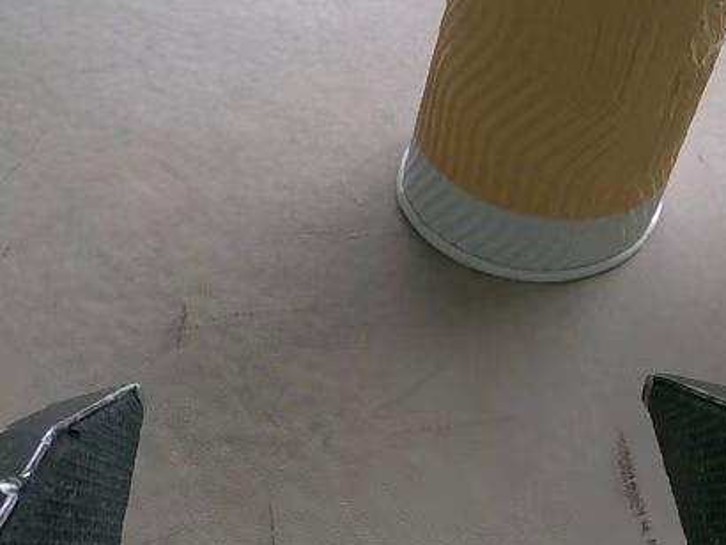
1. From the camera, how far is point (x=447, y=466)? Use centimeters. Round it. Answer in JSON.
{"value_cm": 14}
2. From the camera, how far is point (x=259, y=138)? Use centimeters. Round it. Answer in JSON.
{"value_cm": 20}
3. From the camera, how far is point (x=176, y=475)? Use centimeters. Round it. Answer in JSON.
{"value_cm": 14}
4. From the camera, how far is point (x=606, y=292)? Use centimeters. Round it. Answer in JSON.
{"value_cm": 17}
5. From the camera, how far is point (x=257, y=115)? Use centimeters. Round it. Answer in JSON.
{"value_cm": 21}
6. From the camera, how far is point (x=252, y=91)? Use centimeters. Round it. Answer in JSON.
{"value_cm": 22}
